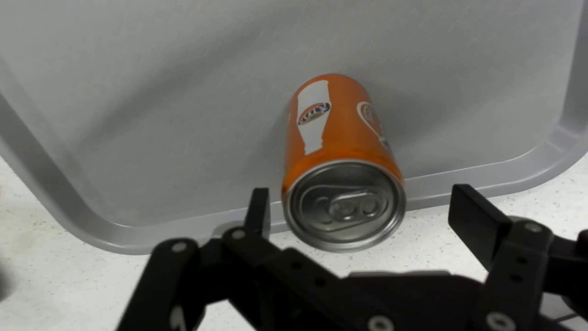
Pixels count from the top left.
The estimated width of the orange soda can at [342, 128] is 48mm.
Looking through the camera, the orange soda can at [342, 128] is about 155mm away.
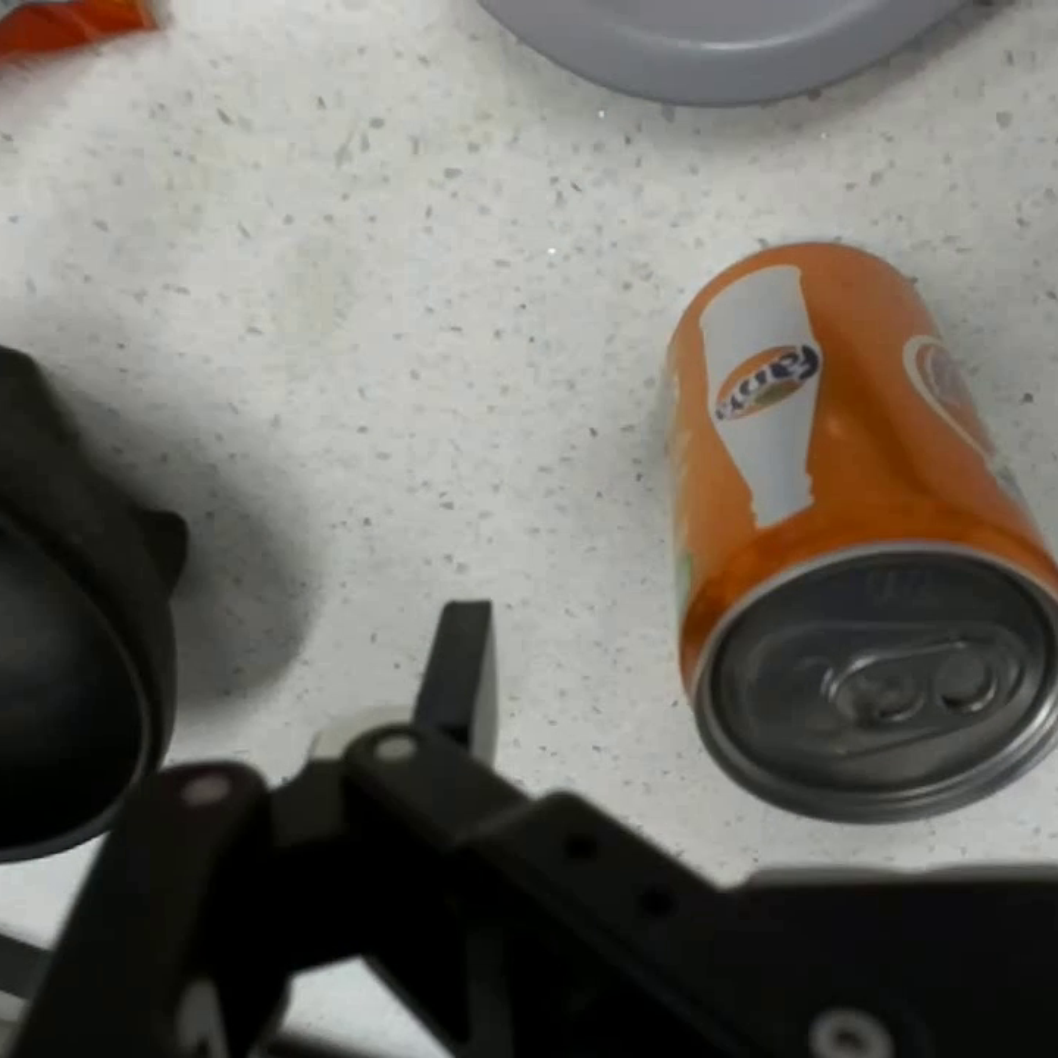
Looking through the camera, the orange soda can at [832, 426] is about 158mm away.
